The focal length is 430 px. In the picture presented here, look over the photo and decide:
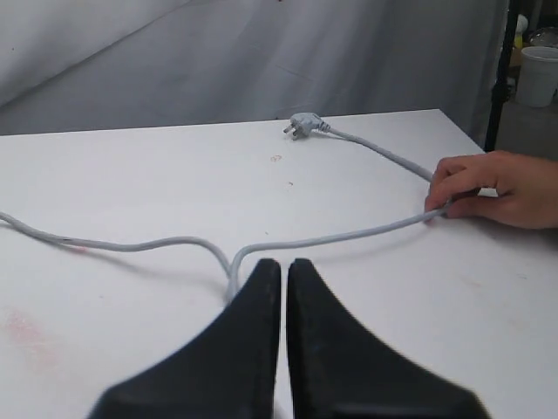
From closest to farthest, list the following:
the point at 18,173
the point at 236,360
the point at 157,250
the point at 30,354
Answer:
1. the point at 236,360
2. the point at 30,354
3. the point at 157,250
4. the point at 18,173

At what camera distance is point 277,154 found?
0.584 meters

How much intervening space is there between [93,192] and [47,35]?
517 mm

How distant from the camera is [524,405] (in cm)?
27.8

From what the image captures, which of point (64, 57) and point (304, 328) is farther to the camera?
point (64, 57)

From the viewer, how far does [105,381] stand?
0.302 m

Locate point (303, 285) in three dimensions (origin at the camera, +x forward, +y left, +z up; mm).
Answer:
(99, -6, -22)

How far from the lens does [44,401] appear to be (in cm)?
29.1

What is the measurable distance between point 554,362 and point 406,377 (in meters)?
0.313

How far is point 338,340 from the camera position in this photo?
2.94 inches

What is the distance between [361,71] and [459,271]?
69.8cm

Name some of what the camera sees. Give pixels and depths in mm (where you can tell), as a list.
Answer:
- white cup (537, 75): 2330 mm
- cable (234, 278)

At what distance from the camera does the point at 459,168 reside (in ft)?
1.432

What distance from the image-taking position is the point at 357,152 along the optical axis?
1.908 ft

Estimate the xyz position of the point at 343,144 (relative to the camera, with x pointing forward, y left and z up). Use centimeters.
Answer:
(60.3, -9.1, 6.5)

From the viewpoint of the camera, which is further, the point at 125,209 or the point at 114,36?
the point at 114,36

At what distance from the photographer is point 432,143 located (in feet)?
1.954

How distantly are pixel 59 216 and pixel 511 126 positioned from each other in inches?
90.83
